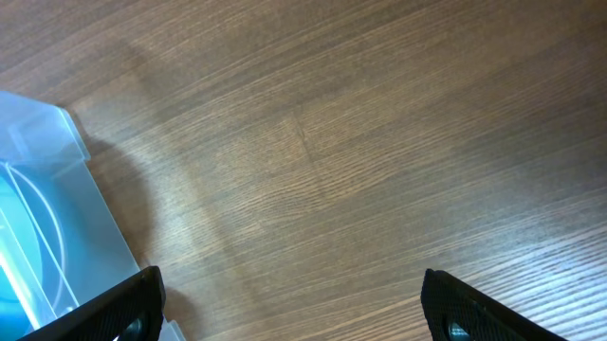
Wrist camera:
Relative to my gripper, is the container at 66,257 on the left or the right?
The container at 66,257? left.
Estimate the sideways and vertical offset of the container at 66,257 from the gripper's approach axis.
Move the gripper 208 millimeters left and 112 millimeters down.
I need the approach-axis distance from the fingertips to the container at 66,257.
About 140 millimeters.
